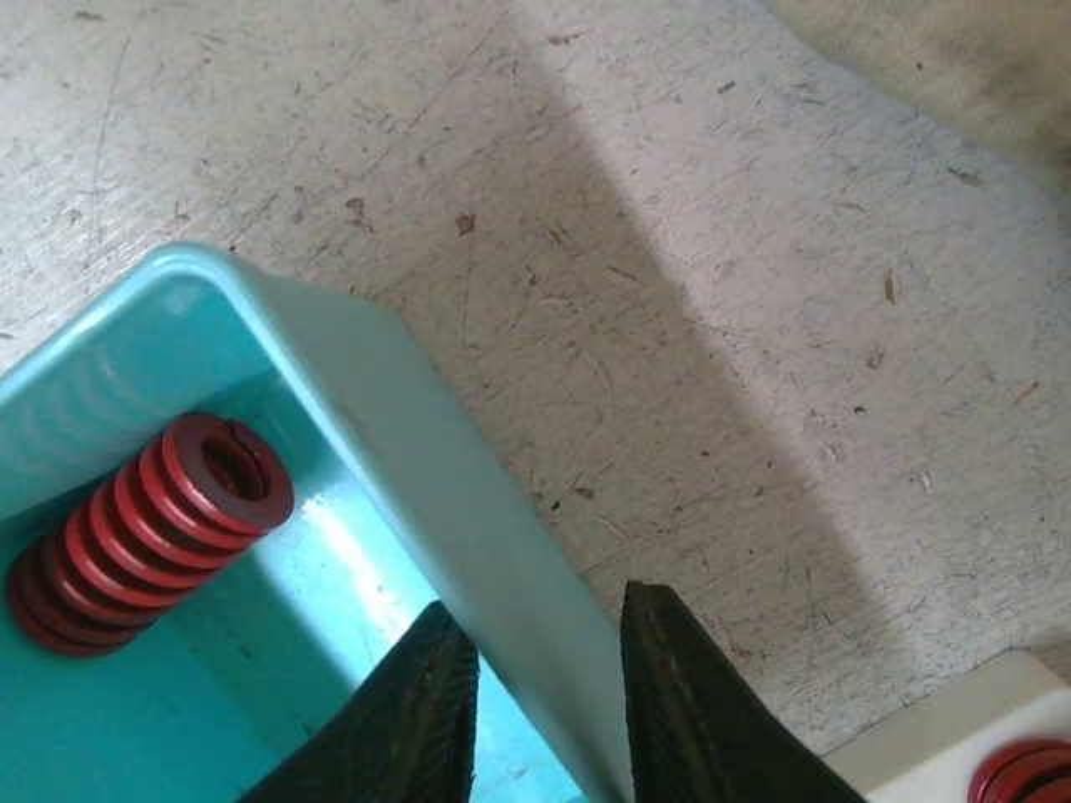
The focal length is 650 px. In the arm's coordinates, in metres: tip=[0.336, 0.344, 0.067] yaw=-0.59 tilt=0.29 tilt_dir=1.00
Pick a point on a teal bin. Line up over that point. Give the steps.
Teal bin: pixel (410, 517)
Going straight down, the gripper lands at: (536, 622)
Gap right in the picture ≈ -0.014 m
Gap up in the picture ≈ 0.022 m
Picture right, in the arm's axes = (cos(yaw), sin(yaw)) = (cos(-0.59), sin(-0.59)) = (0.831, -0.556)
Picture up, in the arm's axes = (-sin(yaw), cos(yaw)) = (0.556, 0.831)
Move = gap right · picture right + gap up · picture up = -0.014 · (0.831, -0.556) + 0.022 · (0.556, 0.831) = (0.001, 0.026) m
Target = tip + move = (0.336, 0.344) + (0.001, 0.026) = (0.337, 0.370) m
Length of the move = √(0.001² + 0.026²) = 0.026 m
Lined up before moving (within 0.02 m)? 0.026 ≥ 0.02, so no
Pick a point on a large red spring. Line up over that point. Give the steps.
Large red spring: pixel (206, 489)
Going straight down, the gripper lands at: (536, 622)
Gap right in the picture ≈ -0.063 m
Gap up in the picture ≈ 0.012 m
Picture right, in the arm's axes = (cos(yaw), sin(yaw)) = (cos(-0.59), sin(-0.59)) = (0.831, -0.556)
Picture up, in the arm's axes = (-sin(yaw), cos(yaw)) = (0.556, 0.831)
Move = gap right · picture right + gap up · picture up = -0.063 · (0.831, -0.556) + 0.012 · (0.556, 0.831) = (-0.046, 0.045) m
Target = tip + move = (0.336, 0.344) + (-0.046, 0.045) = (0.290, 0.389) m
Length of the move = √((-0.046)² + 0.045²) = 0.064 m
Lined up before moving (within 0.02 m)? 0.064 ≥ 0.02, so no
